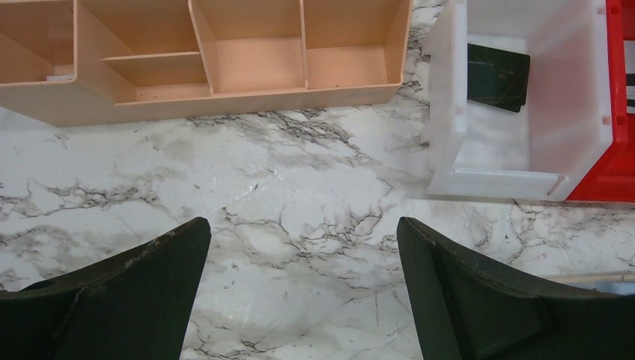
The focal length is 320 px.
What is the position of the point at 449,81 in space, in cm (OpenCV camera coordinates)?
(10.0, -8.0, 25.1)

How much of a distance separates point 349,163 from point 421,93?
0.102 meters

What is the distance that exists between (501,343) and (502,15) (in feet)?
1.088

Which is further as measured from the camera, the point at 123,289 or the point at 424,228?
the point at 424,228

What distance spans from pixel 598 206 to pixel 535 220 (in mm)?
67

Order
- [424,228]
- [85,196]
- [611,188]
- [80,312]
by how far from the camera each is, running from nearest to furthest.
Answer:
[80,312], [424,228], [611,188], [85,196]

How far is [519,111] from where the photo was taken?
1.034 ft

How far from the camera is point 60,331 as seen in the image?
62mm

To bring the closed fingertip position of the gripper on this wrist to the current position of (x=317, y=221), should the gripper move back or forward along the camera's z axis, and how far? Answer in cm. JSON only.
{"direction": "forward", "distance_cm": 15.2}

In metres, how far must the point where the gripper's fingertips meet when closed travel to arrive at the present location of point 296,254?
0.156

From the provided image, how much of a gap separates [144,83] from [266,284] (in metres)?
0.214

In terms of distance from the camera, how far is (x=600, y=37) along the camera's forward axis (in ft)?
0.814

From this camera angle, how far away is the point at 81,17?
22.9cm

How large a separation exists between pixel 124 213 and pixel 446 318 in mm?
297

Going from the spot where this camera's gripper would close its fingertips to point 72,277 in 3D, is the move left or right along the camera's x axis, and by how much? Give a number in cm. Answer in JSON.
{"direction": "left", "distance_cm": 5.5}

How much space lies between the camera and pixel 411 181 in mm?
308

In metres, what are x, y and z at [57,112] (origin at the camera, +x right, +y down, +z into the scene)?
(-0.221, -0.060, 0.269)

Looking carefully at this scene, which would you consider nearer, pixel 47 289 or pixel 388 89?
pixel 47 289

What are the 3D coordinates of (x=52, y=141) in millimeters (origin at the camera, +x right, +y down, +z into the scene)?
(-254, -40, 303)

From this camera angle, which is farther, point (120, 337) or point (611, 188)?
point (611, 188)

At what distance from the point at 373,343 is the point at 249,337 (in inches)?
4.35

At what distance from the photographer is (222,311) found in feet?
0.948

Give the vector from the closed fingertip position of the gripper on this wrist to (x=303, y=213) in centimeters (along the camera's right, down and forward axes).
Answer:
(-0.9, 0.9, 15.3)

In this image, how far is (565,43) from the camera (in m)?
0.278

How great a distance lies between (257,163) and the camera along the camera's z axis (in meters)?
0.306

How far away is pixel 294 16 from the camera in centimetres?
26.5

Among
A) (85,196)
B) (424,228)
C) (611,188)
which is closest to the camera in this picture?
(424,228)
